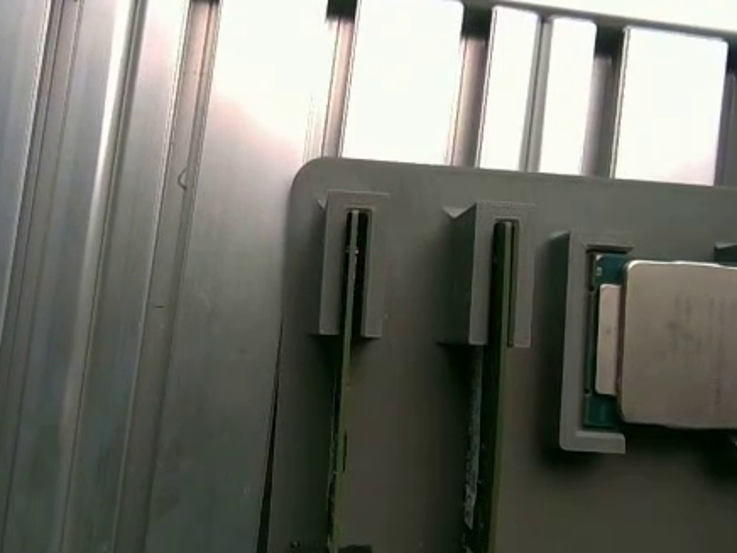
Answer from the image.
depth of the spot at pixel (518, 249) - 16.6 cm
depth of the spot at pixel (289, 153) - 19.2 cm
depth of the spot at pixel (648, 520) - 18.7 cm
depth of the spot at pixel (494, 181) - 19.3 cm
depth of the spot at pixel (676, 476) - 18.9 cm
depth of the spot at pixel (134, 217) - 18.5 cm
distance the spot at pixel (289, 153) to the spot at pixel (134, 217) - 4.8 cm
Distance (the spot at pixel (518, 249), the spot at pixel (648, 349)) - 4.6 cm
